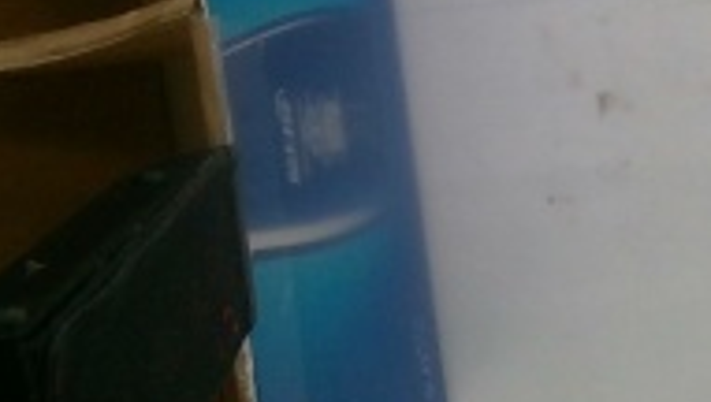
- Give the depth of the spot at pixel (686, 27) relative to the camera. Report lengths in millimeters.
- 279 millimeters.
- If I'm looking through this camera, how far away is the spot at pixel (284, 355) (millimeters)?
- 178 millimeters.
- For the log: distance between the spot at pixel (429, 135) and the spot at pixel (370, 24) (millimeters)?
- 60 millimeters.
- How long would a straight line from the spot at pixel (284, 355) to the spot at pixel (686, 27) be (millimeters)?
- 194 millimeters.
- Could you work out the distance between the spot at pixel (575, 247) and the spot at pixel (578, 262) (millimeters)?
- 6 millimeters.
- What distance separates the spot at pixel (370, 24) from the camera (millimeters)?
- 270 millimeters.
